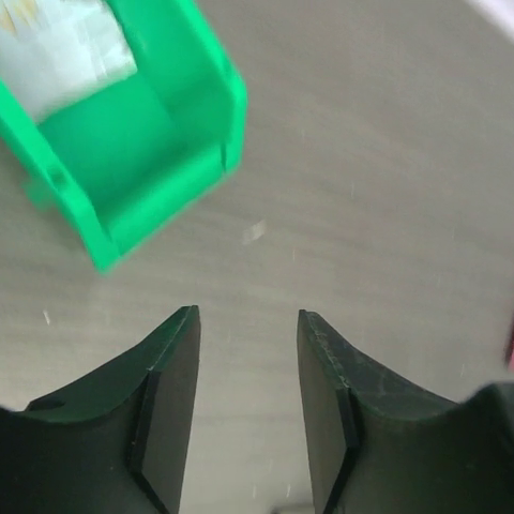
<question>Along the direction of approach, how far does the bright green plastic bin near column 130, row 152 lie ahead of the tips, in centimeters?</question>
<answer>roughly 17.1 cm</answer>
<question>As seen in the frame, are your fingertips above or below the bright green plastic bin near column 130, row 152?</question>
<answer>below</answer>
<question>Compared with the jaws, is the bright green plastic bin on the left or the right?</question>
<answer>left</answer>
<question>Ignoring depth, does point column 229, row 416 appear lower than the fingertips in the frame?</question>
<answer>yes</answer>
